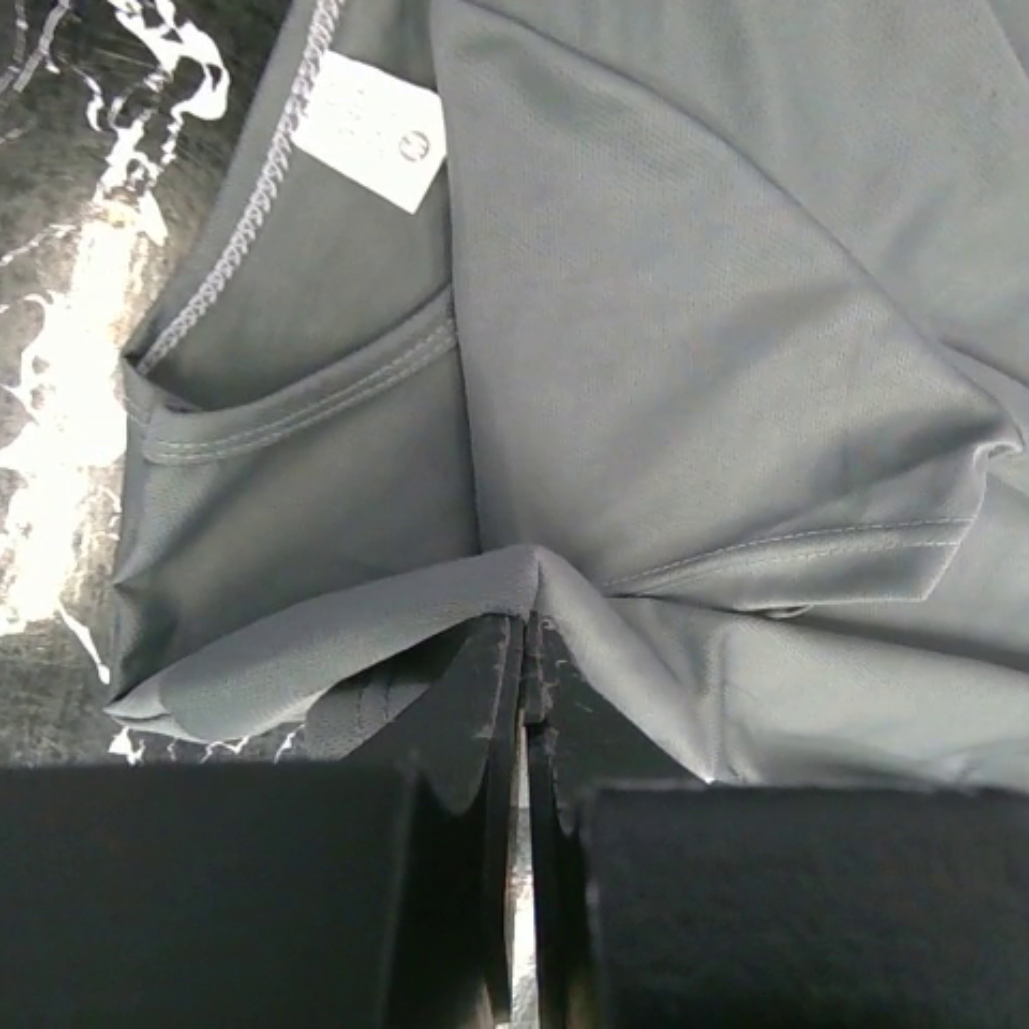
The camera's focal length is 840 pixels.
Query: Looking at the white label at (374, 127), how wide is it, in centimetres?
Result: Approximately 3 cm.
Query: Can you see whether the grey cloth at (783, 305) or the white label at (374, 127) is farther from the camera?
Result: The grey cloth, it's more distant.
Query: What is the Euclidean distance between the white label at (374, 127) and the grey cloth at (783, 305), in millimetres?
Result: About 114 mm, straight-line.
